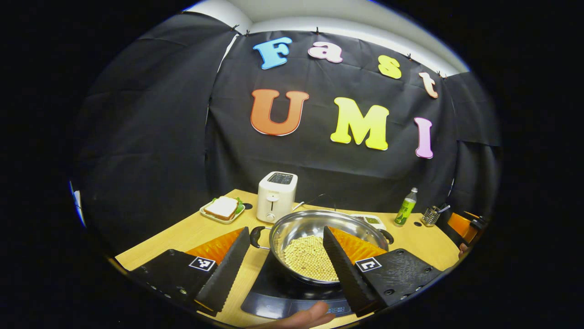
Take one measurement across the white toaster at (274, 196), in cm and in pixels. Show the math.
Physical size ≈ 12.1 cm
Edges: (257, 194), (293, 199)
Size in pixels = √((293 - 257)² + (199 - 194)²) = 36 px
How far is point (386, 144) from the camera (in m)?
0.700
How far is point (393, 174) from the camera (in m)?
0.684
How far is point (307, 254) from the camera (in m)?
0.276
